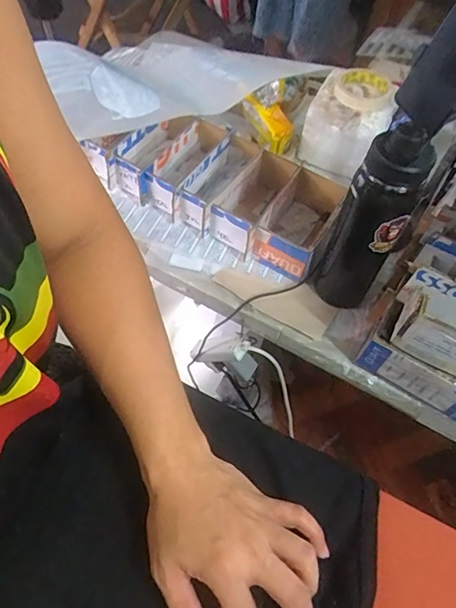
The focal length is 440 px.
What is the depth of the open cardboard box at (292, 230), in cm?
67.5
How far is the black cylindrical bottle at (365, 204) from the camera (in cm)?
54.8
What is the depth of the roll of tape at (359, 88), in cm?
74.8
